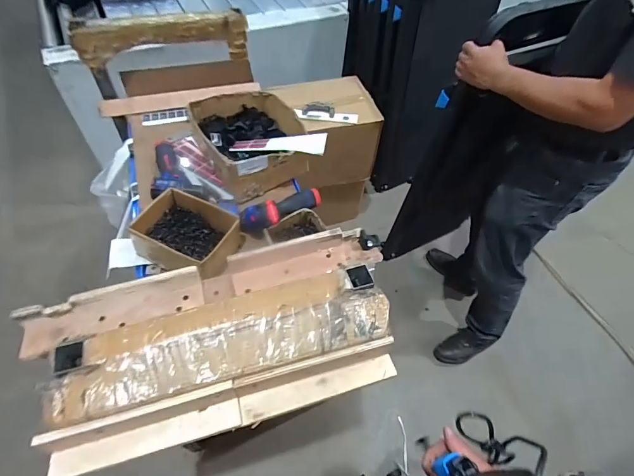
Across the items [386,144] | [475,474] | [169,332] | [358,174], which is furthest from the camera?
[386,144]

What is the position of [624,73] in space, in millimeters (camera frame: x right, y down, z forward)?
(549, -294, 655)

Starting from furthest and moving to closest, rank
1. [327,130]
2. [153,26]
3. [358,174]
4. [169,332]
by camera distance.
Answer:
[358,174], [327,130], [153,26], [169,332]

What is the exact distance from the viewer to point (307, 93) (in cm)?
133.4

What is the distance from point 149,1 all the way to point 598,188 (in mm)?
1784

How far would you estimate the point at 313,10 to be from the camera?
1609mm

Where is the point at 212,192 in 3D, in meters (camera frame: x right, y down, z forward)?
(-0.292, -0.128, 1.021)

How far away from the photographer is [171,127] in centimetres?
116.4

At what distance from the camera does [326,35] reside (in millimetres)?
1623

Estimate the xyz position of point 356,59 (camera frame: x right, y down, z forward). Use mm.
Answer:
(183, -826, 1700)

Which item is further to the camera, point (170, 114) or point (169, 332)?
point (170, 114)

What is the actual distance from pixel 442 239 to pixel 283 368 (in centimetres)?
135.7

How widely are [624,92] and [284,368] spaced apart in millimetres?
761

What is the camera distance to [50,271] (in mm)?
1622

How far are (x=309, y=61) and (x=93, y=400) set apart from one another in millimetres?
1606

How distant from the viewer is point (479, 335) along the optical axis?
1313 millimetres

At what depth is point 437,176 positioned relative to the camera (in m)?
1.210

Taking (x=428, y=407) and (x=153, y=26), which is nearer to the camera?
(x=153, y=26)

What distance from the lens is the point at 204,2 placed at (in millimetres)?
1594

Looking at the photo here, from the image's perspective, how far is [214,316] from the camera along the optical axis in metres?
0.546

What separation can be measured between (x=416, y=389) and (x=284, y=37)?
1560 mm

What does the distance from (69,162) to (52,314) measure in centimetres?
143.7

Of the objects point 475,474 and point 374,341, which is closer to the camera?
point 475,474
